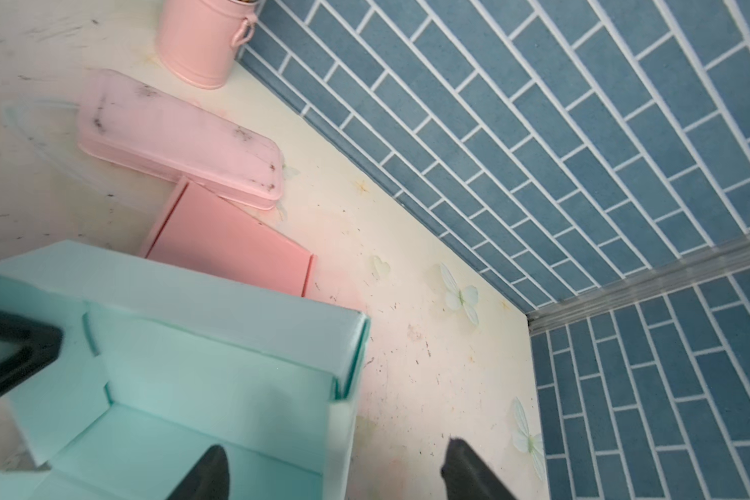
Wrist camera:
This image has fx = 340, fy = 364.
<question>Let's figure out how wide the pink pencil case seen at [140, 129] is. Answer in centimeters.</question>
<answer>8.9cm</answer>
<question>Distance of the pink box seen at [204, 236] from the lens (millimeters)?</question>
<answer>314mm</answer>
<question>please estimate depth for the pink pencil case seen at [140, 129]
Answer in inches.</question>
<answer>13.1in</answer>
